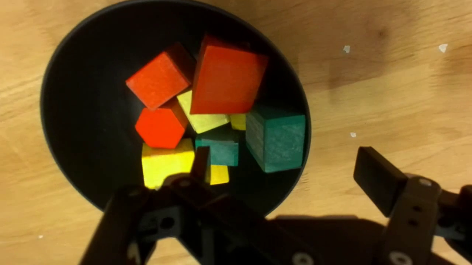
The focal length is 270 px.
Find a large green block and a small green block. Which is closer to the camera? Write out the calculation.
Large green block: at (284, 143), depth ≈ 17.0 cm
Small green block: at (225, 152), depth ≈ 21.3 cm
Depths: 17.0 < 21.3
Closer to the camera: large green block
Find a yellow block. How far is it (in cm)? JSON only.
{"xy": [167, 167], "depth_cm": 21.4}
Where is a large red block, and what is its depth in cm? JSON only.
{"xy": [228, 78], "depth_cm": 16.0}
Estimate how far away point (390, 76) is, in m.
0.22
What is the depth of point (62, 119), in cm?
18.1
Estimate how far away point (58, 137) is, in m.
0.18
